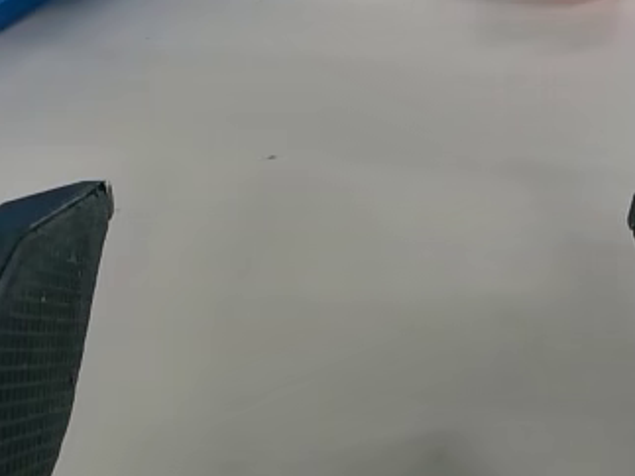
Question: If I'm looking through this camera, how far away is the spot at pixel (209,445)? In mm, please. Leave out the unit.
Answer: 112

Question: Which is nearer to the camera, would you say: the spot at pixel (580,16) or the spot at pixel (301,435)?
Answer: spot at pixel (301,435)

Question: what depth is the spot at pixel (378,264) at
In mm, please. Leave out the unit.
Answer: 137

